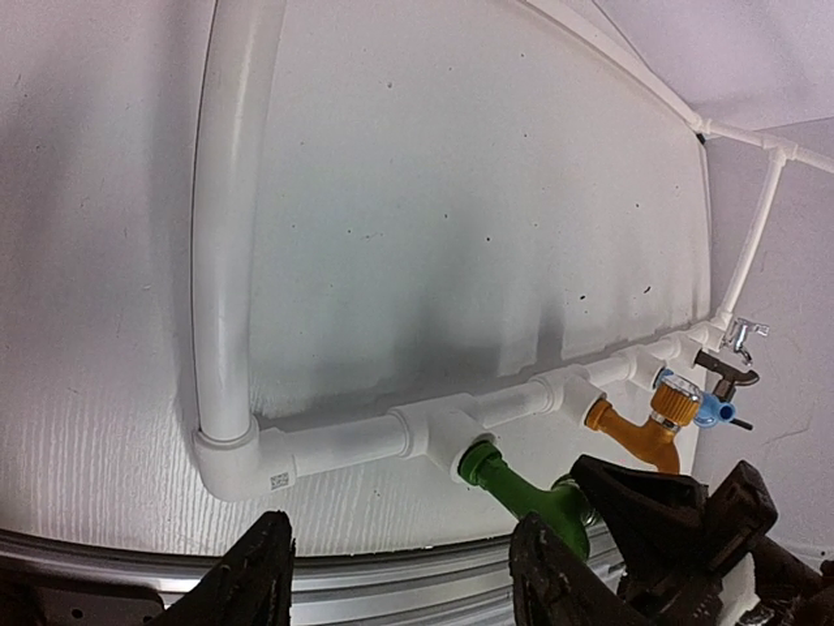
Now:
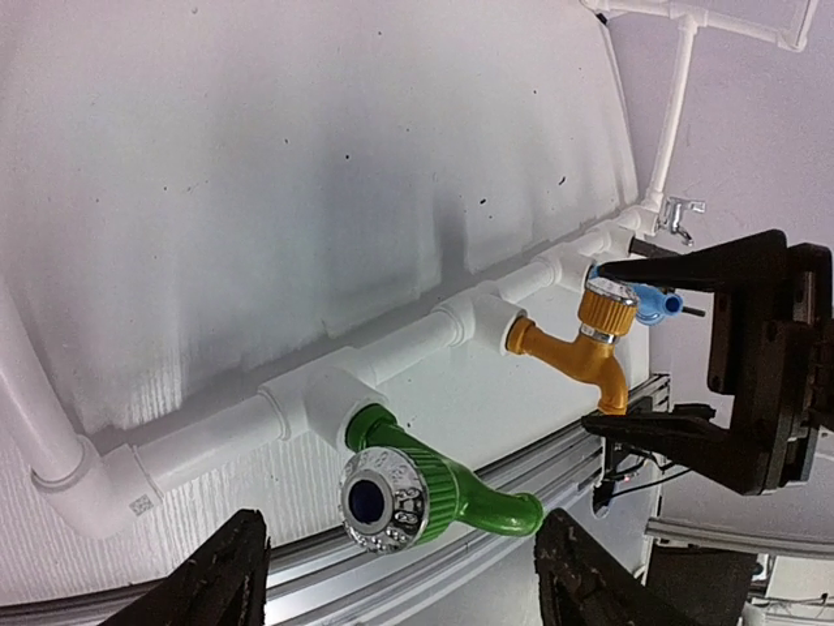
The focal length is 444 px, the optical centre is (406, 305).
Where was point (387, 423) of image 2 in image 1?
[498, 459]
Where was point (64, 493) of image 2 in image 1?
[225, 453]
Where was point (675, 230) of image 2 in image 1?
[738, 349]
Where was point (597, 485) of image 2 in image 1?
[622, 575]
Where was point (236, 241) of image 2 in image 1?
[395, 288]
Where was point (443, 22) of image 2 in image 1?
[573, 133]
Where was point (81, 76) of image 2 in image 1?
[295, 117]
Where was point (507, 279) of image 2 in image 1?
[592, 366]
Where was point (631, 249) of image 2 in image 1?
[696, 360]
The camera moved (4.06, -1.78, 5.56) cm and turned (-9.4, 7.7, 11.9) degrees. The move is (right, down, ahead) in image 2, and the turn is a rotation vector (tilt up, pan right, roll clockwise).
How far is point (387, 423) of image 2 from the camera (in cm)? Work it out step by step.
Match in image 1: (498, 459)
Lens distortion: small
With the camera's turn undone = (498, 459) rotated by (9.4, -7.7, -11.9) degrees = (456, 364)
Parallax in x = 456 - 387 = 69 px
Pixels from centre = 456 - 406 = 50 px
Depth = (focal length * move right - pixels from centre * move ahead) / parallax = (444 * 4.06 - 50 * 5.56) / 69 = (1802.64 - 278) / 69 = 1524.64 / 69 = 22.1 cm
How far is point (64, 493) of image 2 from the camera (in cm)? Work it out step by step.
Match in image 1: (225, 453)
Lens distortion: too large to triangulate
Depth: about 12.8 cm
